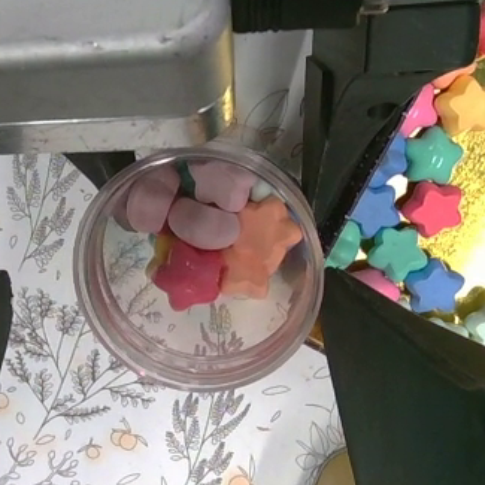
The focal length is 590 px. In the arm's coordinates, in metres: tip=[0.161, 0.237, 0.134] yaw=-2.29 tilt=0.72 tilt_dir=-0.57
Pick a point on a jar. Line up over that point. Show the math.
Jar: at (223, 343)
Going straight down, the gripper lands at: (185, 242)
Error right in the picture ≈ 0.014 m
Error up in the picture ≈ -0.028 m
Picture right, in the arm's axes = (cos(yaw), sin(yaw)) = (cos(-2.29), sin(-2.29)) = (-0.659, -0.752)
Picture up, in the arm's axes = (-sin(yaw), cos(yaw)) = (0.752, -0.659)
Move = error right × picture right + error up × picture up = 0.014 × (-0.659, -0.752) + (-0.028) × (0.752, -0.659) = (-0.030, 0.008) m
Goal = tip + move = (0.161, 0.237) + (-0.030, 0.008) = (0.131, 0.245) m
Distance to move = √((-0.030)² + 0.008²) = 0.031 m
Lined up already (within 0.02 m)? 0.031 ≥ 0.02, so no
